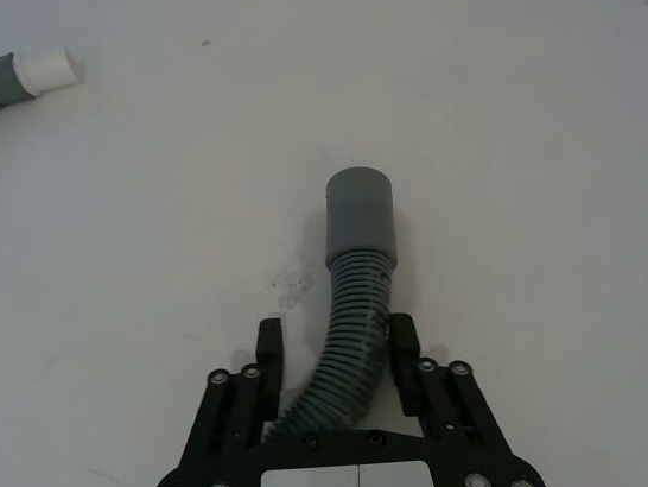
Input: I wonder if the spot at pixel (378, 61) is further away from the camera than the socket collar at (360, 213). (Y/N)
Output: Y
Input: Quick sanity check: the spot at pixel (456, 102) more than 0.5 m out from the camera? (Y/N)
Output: N
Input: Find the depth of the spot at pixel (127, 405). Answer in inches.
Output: 6.4 in
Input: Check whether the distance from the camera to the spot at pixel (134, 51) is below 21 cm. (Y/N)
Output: N
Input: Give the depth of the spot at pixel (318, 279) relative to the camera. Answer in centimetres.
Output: 18.3 cm
